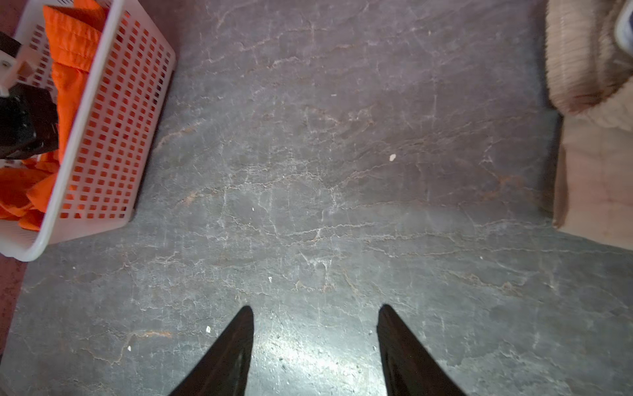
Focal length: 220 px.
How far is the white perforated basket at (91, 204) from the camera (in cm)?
26.8
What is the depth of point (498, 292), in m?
0.181
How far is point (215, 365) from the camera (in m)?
0.063
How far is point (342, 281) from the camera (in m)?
0.225
